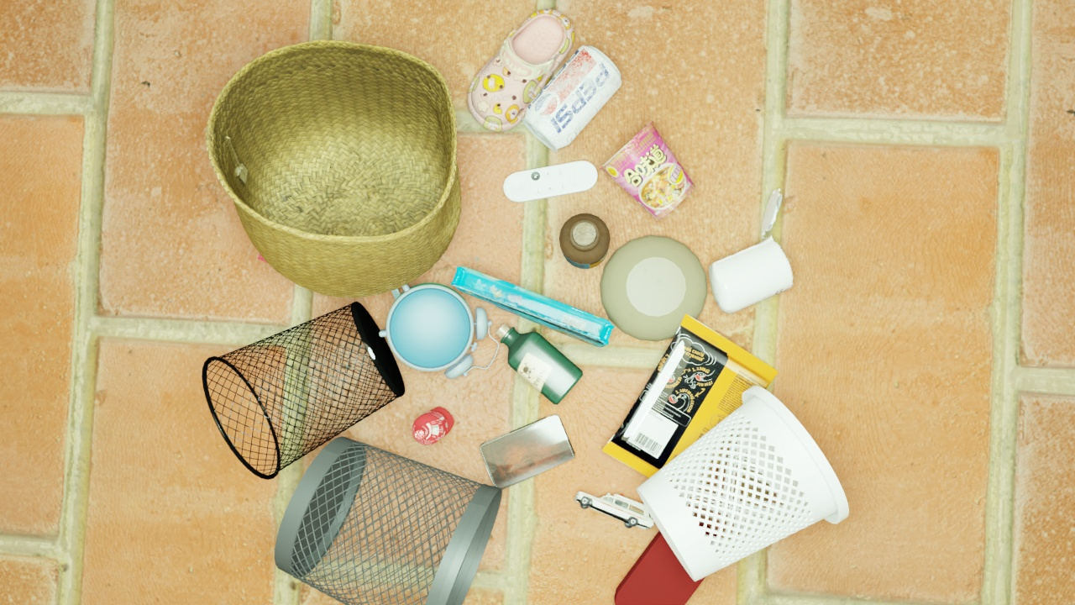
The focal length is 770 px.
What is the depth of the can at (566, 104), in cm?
107.6
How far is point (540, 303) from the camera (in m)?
1.044
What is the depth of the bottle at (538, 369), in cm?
108.0
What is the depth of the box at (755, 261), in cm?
105.5
